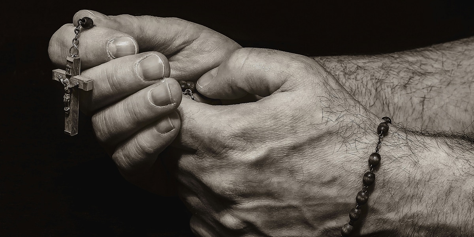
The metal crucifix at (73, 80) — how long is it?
4.0cm.
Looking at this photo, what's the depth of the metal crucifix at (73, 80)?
23.5cm.
